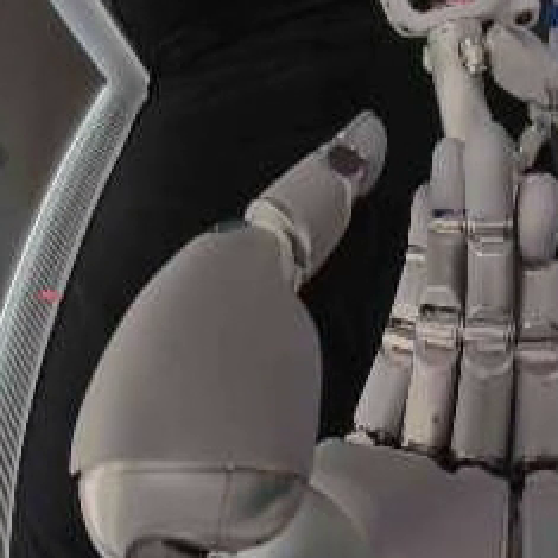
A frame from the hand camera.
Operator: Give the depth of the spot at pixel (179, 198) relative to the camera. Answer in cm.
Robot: 104.0cm.
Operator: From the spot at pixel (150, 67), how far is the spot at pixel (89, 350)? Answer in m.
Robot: 1.233m.
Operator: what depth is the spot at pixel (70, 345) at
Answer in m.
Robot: 1.106m.
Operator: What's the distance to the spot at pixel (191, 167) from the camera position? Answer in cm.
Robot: 106.8cm.
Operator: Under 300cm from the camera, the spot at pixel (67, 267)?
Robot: Yes.
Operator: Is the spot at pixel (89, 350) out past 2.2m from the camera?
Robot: No.
